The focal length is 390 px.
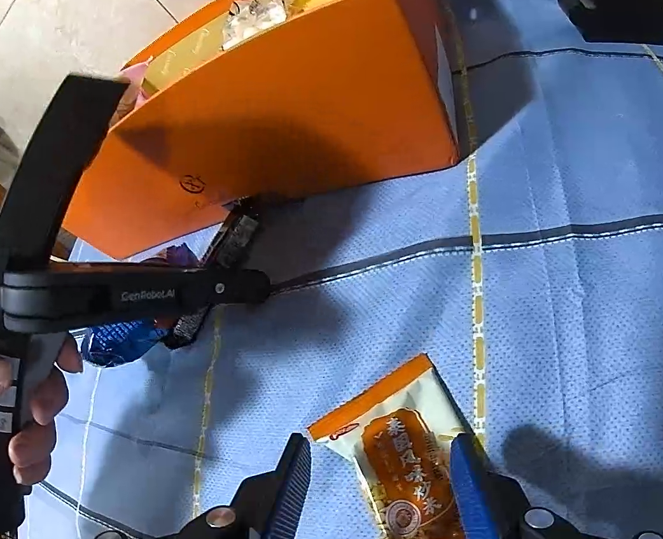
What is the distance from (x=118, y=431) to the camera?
0.250 m

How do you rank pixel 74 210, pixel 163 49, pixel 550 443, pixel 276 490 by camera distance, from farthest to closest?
pixel 163 49 → pixel 74 210 → pixel 550 443 → pixel 276 490

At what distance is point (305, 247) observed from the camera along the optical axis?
0.235m

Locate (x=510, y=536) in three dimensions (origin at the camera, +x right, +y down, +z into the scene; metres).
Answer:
(0.037, 0.054, 0.061)

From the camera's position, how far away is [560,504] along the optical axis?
0.108 meters

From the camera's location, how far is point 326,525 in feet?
0.485

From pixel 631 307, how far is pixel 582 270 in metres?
0.028

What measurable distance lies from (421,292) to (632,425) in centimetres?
11.3

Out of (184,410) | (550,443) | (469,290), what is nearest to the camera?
(550,443)

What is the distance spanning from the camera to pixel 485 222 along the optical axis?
0.604 feet

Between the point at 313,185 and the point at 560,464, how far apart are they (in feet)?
0.663

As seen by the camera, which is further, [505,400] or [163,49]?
[163,49]

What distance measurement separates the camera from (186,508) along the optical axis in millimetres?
189

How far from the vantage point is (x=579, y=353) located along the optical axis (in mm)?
133

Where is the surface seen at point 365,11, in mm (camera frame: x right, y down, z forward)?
(10, -108, 136)

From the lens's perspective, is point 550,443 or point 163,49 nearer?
point 550,443

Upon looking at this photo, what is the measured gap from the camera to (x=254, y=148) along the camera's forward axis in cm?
21.7

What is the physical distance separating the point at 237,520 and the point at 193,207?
23.7cm

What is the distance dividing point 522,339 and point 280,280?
0.140 metres

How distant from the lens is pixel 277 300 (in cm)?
22.6

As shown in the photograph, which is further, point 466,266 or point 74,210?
point 74,210

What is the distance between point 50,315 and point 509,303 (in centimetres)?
18.3

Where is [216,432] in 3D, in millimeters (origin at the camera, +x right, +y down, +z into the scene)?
(-68, 89, 203)
